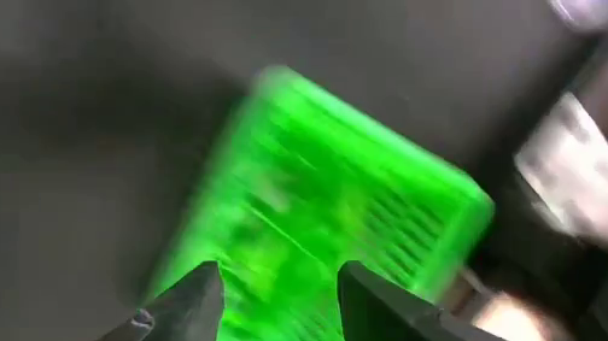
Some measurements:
gripper lateral delta to the green basket @ (349, 241) ... 0.038 m to the right
the green basket @ (349, 241) forward offset from the fingertips along the gripper's axis ... 0.079 m
